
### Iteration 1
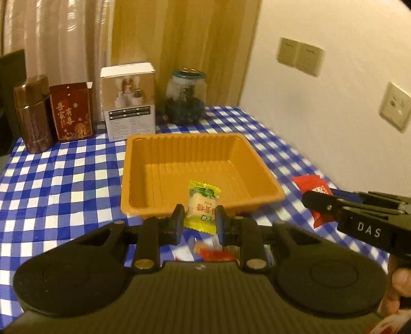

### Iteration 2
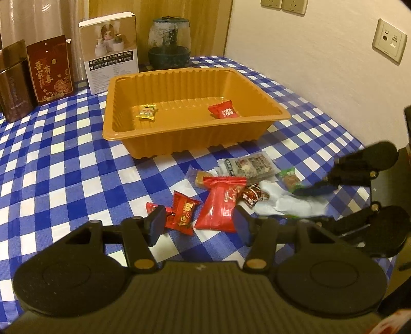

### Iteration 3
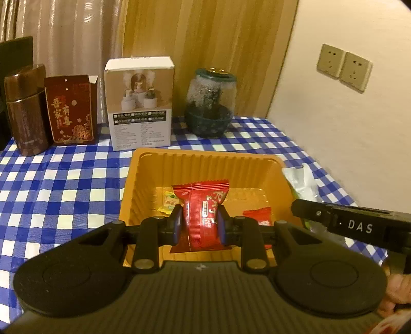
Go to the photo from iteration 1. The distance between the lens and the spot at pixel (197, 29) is 20 inches.
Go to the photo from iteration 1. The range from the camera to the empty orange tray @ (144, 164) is 17 inches.
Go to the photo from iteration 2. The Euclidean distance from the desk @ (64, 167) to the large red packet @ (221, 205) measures 9 inches.
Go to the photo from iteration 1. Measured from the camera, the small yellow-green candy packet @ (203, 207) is 6 inches away.
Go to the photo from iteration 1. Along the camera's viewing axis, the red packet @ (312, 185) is 7 inches out.
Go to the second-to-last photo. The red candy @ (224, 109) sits 13 inches from the camera.
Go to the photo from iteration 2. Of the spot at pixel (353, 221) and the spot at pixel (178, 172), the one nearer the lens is the spot at pixel (353, 221).
